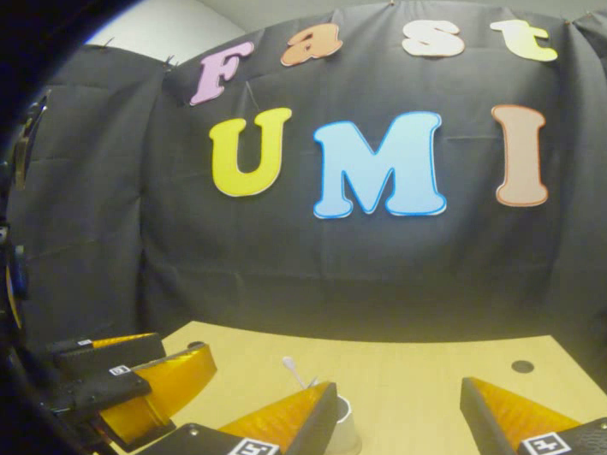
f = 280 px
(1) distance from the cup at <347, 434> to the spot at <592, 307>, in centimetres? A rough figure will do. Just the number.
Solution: 73
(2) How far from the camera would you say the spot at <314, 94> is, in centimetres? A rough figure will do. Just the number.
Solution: 79
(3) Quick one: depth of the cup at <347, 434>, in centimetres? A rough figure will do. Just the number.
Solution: 27
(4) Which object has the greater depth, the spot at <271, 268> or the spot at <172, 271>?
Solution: spot at <172, 271>
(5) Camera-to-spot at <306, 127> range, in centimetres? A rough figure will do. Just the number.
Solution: 79
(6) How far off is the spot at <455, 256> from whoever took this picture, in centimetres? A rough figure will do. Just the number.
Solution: 59
